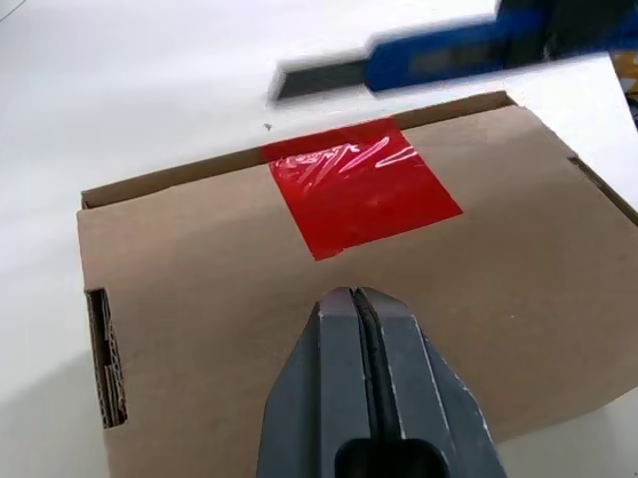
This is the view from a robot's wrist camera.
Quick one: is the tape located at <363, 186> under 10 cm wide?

Yep.

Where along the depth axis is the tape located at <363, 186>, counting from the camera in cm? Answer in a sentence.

Along the camera's viewing axis, the tape located at <363, 186> is 13.8 cm out.

